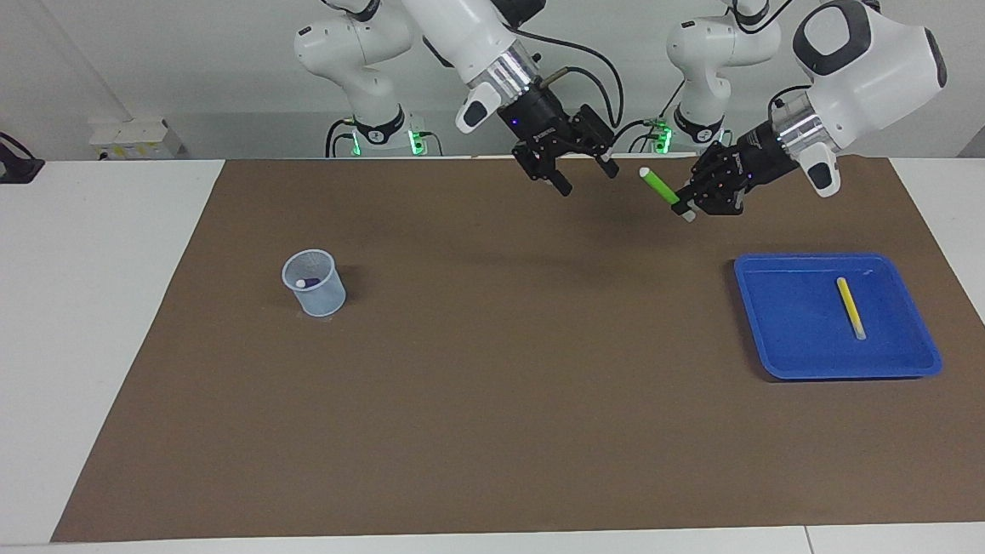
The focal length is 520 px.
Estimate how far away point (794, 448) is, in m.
0.857
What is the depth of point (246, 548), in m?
0.762
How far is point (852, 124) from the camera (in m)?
0.614
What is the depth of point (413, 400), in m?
0.898
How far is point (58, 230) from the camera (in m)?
1.089
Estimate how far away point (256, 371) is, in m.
0.922
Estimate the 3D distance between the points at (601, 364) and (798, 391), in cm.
34.4
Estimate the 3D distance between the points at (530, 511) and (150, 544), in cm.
55.6
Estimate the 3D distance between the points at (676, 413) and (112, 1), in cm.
190.4
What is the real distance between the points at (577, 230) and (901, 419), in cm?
67.3
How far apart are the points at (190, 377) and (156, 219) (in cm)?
40.8
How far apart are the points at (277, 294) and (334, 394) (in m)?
0.252
